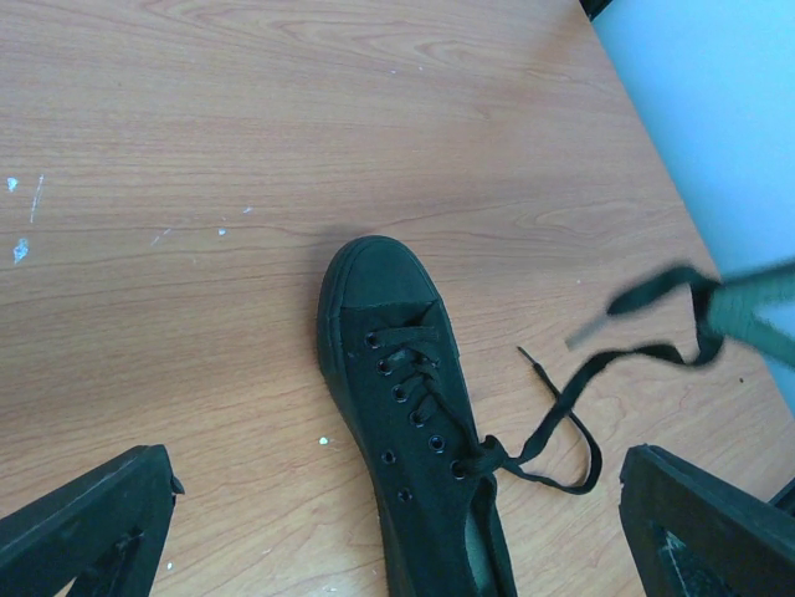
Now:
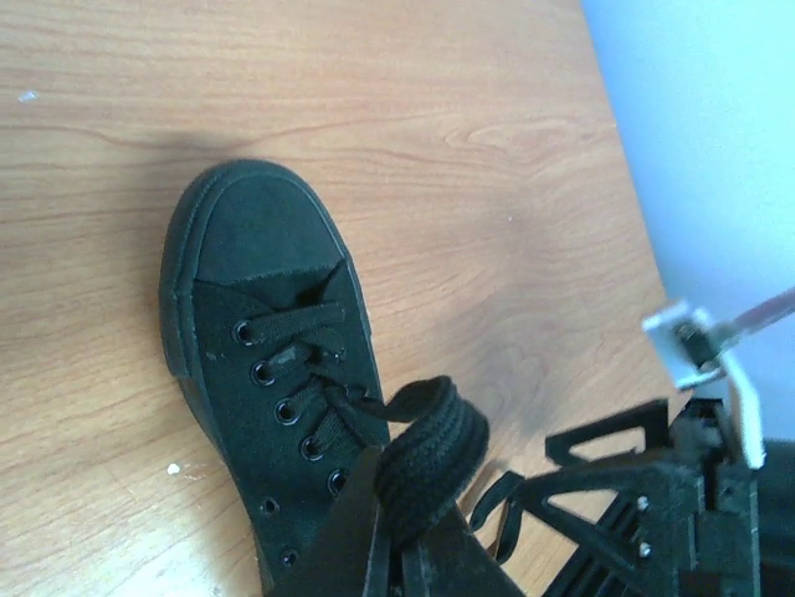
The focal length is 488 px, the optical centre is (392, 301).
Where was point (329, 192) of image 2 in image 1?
[426, 261]
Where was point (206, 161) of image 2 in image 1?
[345, 241]
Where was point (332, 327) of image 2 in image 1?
[429, 343]
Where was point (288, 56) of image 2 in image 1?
[395, 174]
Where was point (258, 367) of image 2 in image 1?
[381, 363]
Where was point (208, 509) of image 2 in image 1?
[345, 473]
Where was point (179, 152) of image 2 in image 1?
[327, 237]
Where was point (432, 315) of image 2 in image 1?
[512, 354]
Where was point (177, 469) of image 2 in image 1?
[325, 441]
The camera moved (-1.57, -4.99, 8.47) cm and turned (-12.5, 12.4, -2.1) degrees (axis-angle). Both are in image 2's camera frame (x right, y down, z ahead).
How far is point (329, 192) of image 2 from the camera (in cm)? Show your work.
Same point in image 1: (426, 261)
Lens distortion: small
Without the rotation = (426, 261) rotated by (12.5, -12.4, 2.1) degrees = (322, 148)
Shift in y = 148 - 192 = -44 px
Pixels from centre = 148 - 301 = -153 px
Depth = (focal length · move down - pixels from centre · move ahead) / shift = (488 · (-4.99) - (-153) · 8.47) / (-44) = (-2435.12 - (-1295.91)) / (-44) = -1139.21 / (-44) = 25.9 cm
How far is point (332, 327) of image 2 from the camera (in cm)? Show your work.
Same point in image 1: (429, 343)
Lens distortion: small
Without the rotation = (429, 343) rotated by (12.5, -12.4, 2.1) degrees = (323, 235)
Shift in y = 235 - 327 = -92 px
Pixels from centre = 235 - 301 = -66 px
Depth = (focal length · move down - pixels from centre · move ahead) / shift = (488 · (-4.99) - (-66) · 8.47) / (-92) = (-2435.12 - (-559.02)) / (-92) = -1876.1 / (-92) = 20.4 cm
